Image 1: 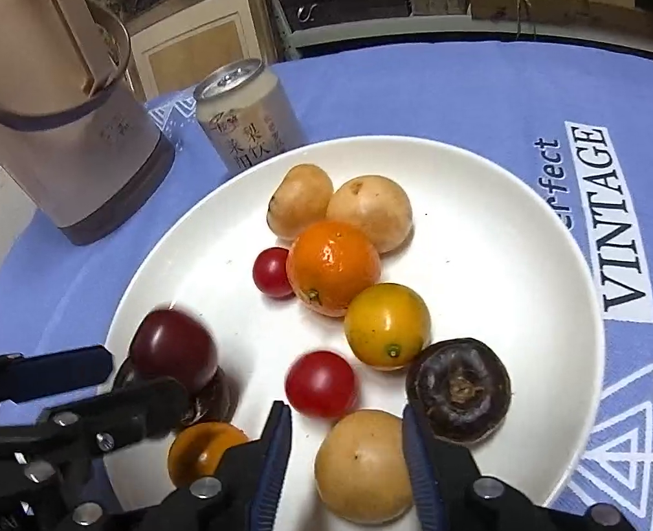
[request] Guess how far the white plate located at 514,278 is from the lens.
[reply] 18 centimetres
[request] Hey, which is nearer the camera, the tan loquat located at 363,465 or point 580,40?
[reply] the tan loquat located at 363,465
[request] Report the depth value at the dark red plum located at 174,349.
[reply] 16 centimetres
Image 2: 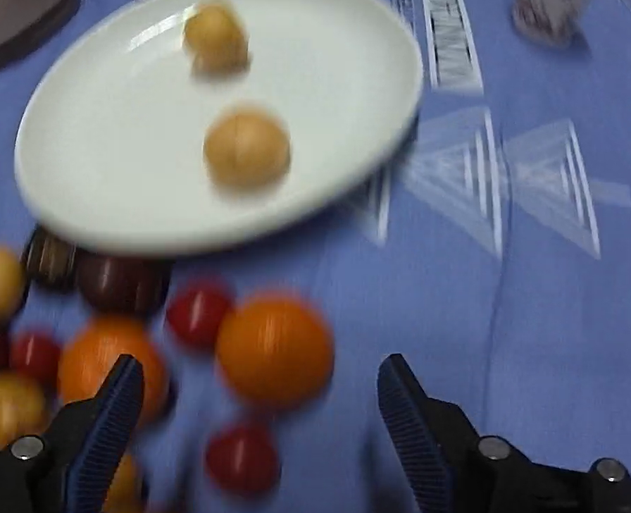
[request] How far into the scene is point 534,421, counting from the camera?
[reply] 16 centimetres
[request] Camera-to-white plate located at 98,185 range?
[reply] 23 centimetres
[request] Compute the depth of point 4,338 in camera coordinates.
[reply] 17 centimetres
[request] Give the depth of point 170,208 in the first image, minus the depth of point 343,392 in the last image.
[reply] 16 centimetres
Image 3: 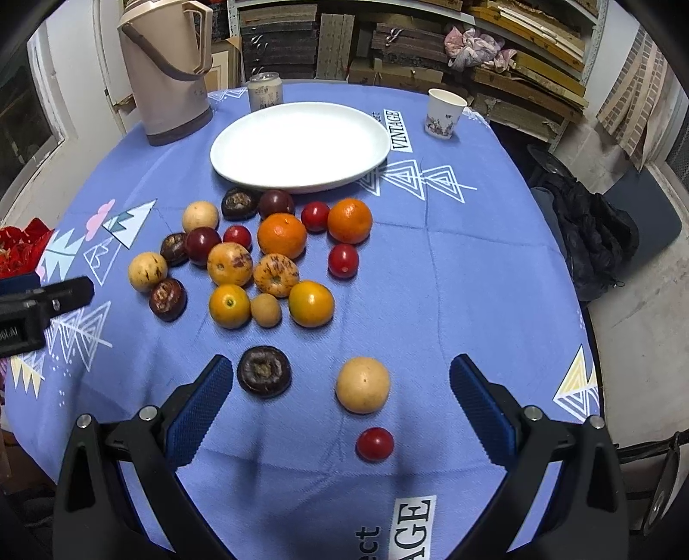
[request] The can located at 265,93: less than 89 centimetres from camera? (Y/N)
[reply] Y
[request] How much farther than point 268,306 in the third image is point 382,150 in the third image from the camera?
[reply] 11 centimetres
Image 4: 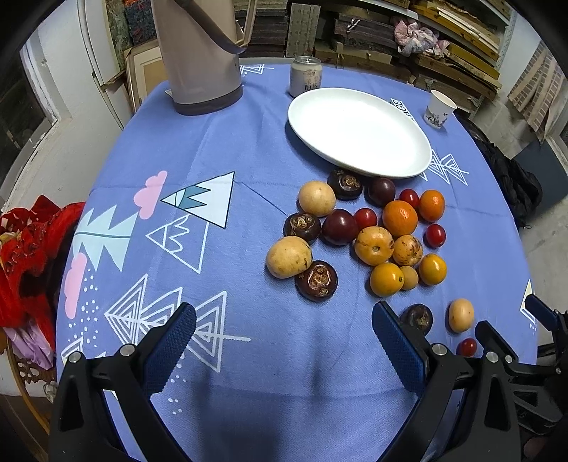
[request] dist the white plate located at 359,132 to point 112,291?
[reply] 46 centimetres
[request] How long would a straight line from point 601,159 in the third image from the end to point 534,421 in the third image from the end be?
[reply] 17 centimetres
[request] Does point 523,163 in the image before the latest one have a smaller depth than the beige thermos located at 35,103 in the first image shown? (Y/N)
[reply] N
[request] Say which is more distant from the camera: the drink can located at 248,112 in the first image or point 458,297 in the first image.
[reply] the drink can located at 248,112 in the first image
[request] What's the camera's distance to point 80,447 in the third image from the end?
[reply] 7 centimetres
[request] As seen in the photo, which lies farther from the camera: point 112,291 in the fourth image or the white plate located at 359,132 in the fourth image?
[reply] the white plate located at 359,132 in the fourth image
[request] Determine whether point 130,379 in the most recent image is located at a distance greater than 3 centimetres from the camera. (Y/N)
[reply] Y
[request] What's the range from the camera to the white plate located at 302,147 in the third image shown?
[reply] 36 centimetres
